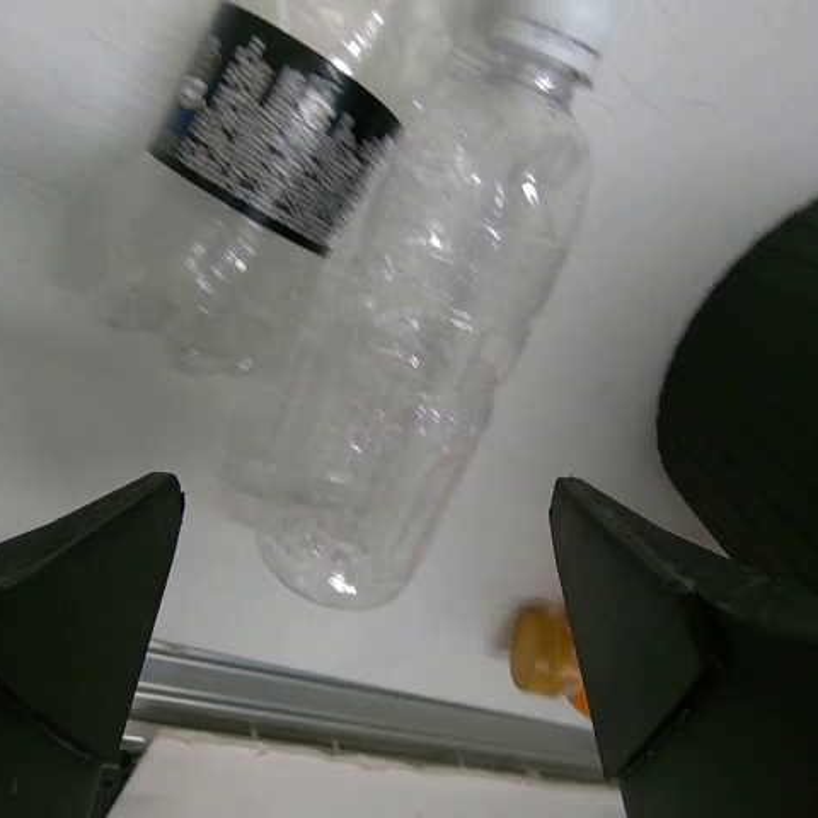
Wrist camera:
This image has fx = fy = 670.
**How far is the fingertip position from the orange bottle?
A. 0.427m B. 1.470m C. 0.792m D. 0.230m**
D

